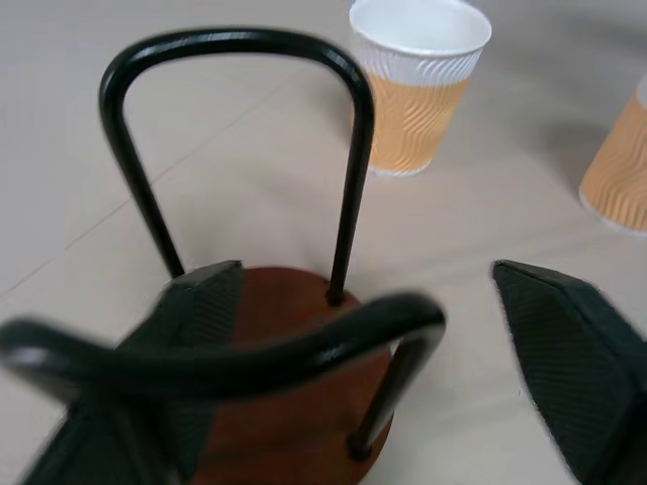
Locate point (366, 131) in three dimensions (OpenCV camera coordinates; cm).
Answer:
(1.1, -3.0, 10.7)

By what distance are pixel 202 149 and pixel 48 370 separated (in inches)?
8.87

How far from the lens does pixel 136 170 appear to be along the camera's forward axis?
0.11 meters

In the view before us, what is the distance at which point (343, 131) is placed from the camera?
0.923 feet

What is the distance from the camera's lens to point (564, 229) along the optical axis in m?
0.24

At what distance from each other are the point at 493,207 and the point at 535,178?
0.04 meters

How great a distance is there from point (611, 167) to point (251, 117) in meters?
0.23

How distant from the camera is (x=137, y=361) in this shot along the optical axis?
0.06 m

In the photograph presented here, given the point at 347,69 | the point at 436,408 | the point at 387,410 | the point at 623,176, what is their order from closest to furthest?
the point at 347,69 → the point at 387,410 → the point at 436,408 → the point at 623,176

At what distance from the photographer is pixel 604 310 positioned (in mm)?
68

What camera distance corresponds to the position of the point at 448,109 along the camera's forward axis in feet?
0.73

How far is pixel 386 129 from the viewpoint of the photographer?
22.7cm

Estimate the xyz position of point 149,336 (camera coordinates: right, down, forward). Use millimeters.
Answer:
(-30, 16, 67)

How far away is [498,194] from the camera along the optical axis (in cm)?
25.0

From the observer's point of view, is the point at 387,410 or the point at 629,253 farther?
the point at 629,253

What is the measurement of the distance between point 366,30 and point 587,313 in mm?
193

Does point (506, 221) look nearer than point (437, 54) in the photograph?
No

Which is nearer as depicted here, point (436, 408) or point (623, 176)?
point (436, 408)

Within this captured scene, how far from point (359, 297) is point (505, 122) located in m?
0.19

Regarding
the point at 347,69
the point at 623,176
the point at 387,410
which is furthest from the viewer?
the point at 623,176

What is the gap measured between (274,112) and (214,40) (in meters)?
0.21

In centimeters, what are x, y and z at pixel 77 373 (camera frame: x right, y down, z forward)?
(-3.8, 2.0, 6.1)

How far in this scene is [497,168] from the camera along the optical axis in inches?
10.39
